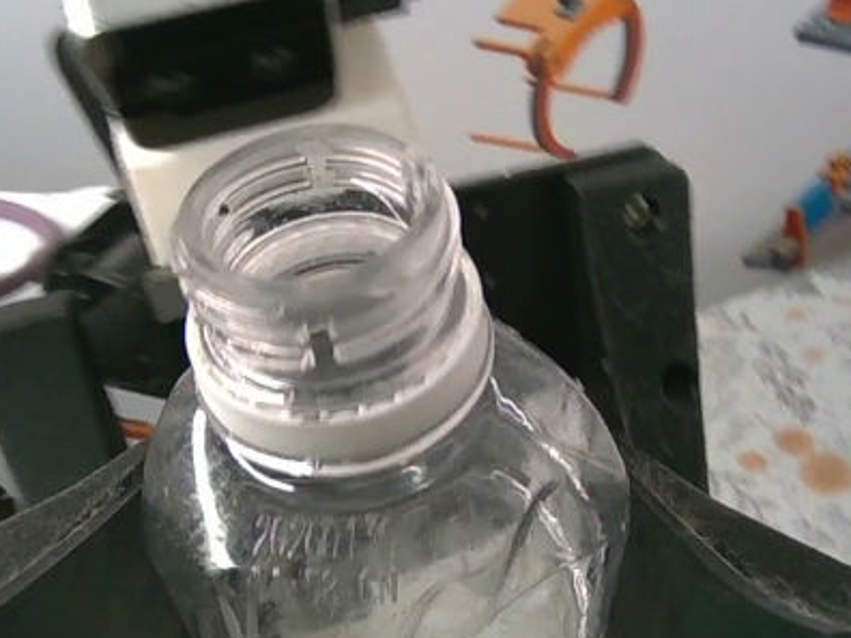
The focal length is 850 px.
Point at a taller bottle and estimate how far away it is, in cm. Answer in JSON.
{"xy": [385, 490], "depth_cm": 9.5}
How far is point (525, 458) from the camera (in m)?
0.10
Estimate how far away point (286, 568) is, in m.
0.10
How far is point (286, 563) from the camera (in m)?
0.10
